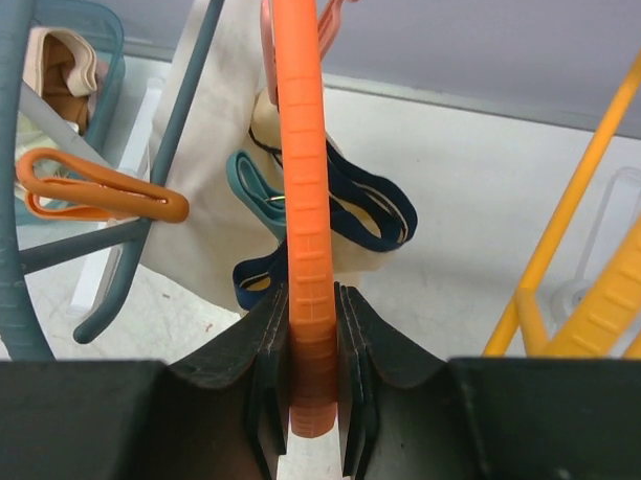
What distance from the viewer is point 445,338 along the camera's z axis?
1.557 feet

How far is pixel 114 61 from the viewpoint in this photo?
0.570 meters

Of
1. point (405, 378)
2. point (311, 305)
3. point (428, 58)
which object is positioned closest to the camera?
point (405, 378)

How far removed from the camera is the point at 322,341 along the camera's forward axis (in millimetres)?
111

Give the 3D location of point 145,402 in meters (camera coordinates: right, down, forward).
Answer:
(-0.015, 0.014, 0.036)

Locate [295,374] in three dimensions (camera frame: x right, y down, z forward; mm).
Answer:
(-7, 36, 111)

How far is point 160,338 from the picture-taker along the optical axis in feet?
1.651

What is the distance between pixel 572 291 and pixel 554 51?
28.2 cm

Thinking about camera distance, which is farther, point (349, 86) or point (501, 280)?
point (349, 86)

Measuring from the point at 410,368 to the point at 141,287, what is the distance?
0.518 m

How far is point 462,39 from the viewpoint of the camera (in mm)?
503

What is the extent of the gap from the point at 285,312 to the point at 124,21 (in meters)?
0.692

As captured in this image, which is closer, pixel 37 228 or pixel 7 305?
pixel 7 305

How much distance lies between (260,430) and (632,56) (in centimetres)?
58.6

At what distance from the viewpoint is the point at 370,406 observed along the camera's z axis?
0.251 feet

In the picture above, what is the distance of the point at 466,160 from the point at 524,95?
0.123m

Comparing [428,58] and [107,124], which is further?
[107,124]

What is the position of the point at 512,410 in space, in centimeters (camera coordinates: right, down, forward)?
(1.5, 1.3, 3.1)

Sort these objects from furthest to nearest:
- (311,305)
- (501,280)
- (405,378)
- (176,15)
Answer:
(176,15)
(501,280)
(311,305)
(405,378)

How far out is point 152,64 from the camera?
0.645 metres

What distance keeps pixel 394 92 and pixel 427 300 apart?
30.3 centimetres

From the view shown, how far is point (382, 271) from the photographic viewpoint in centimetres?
50.6

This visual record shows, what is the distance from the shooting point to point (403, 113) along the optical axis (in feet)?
1.903
